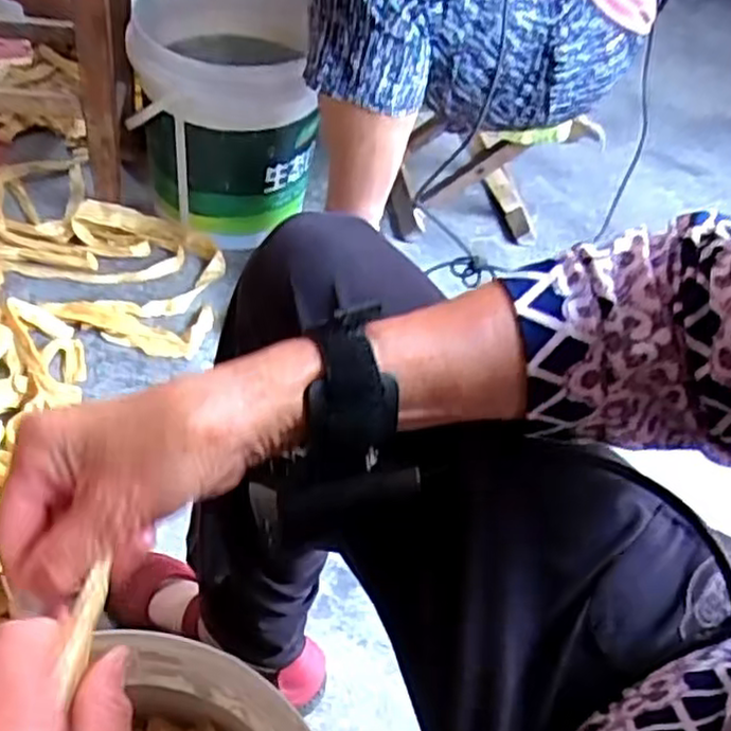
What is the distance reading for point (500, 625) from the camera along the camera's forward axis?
339 millimetres

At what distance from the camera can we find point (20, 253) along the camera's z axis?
3.241 ft

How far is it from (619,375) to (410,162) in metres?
1.021

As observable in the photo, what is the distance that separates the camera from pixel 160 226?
107.3cm

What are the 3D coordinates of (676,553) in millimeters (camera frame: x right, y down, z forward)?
(143, 90, 368)

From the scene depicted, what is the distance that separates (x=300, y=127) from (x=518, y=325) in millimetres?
767

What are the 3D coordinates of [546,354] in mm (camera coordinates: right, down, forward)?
(68, -2, 314)

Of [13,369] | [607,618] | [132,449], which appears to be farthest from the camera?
[13,369]

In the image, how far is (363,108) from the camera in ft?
2.626

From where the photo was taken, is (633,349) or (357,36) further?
(357,36)

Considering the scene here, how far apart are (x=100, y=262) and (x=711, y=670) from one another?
0.907 m

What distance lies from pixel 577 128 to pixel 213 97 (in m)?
0.484

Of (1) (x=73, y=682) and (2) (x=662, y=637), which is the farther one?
(2) (x=662, y=637)

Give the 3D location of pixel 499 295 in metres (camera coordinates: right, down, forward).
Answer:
(0.051, -0.026, 0.319)

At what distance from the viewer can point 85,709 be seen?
0.218 metres

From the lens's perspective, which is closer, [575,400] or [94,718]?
[94,718]

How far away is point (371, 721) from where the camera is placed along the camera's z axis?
66.1 cm

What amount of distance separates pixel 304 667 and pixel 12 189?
0.834m

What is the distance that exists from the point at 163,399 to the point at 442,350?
11.0 cm

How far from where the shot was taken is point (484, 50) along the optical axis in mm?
850

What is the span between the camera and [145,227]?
106.4cm

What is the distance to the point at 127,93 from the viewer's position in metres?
1.077

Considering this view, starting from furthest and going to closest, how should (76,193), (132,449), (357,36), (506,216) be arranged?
(506,216), (76,193), (357,36), (132,449)
